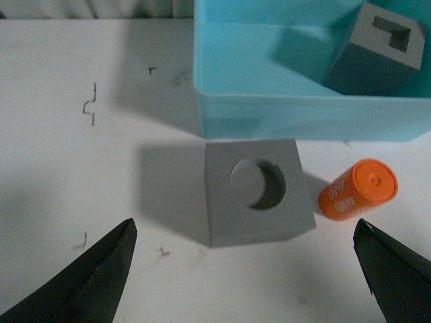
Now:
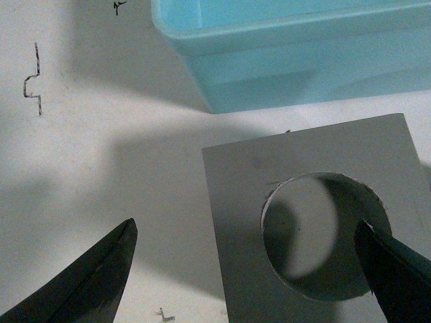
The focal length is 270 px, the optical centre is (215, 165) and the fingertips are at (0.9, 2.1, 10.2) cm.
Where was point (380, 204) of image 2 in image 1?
[282, 173]
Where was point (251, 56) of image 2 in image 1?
[232, 107]
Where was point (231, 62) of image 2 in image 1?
[222, 108]
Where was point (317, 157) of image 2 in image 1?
[257, 152]
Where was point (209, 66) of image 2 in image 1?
[211, 109]
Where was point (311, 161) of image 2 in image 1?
[255, 153]
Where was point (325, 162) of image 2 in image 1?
[261, 155]
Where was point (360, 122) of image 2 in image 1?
[276, 141]
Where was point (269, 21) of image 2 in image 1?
[243, 93]
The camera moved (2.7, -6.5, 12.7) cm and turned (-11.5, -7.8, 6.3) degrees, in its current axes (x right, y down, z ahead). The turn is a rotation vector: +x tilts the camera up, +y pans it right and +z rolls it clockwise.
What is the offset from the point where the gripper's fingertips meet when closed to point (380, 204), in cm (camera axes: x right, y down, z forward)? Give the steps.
Match in image 1: (282, 173)
Lens distortion: small
Without the rotation = (282, 173) rotated by (11.5, 7.8, -6.3) degrees = (322, 107)
Shift in y = 107 - 204 = -97 px
Pixels from centre = 107 - 165 = -58 px
Depth = (focal length * move down - pixels from centre * move ahead) / shift = (270 * (-6.5) - (-58) * 12.7) / (-97) = (-1755 - (-736.6)) / (-97) = -1018.4 / (-97) = 10.5 cm
Right of the camera = (x - centre x) * depth / focal length = (380 - 215) * 10.5 / 270 = 6.4 cm
Down from the camera = (y - centre y) * depth / focal length = (204 - 165) * 10.5 / 270 = 1.5 cm
From the fingertips = (right, down, depth) - fingertips = (6.4, 1.5, 10.5) - (0.9, 2.1, 10.2) = (5.5, -0.6, 0.3) cm
Is that point where the fingertips would close? no
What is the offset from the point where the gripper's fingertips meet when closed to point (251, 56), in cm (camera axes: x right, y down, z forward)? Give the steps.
Match in image 1: (232, 107)
Lens distortion: small, but there's too little parallax to triangulate reliably
Depth ~ 12.3 cm
Right of the camera = (x - centre x) * depth / focal length = (251 - 215) * 12.3 / 270 = 1.6 cm
Down from the camera = (y - centre y) * depth / focal length = (56 - 165) * 12.3 / 270 = -5.0 cm
From the fingertips = (right, down, depth) - fingertips = (1.6, -5.0, 12.3) - (0.9, 2.1, 10.2) = (0.7, -7.1, 2.1) cm
Is that point where the fingertips would close? no
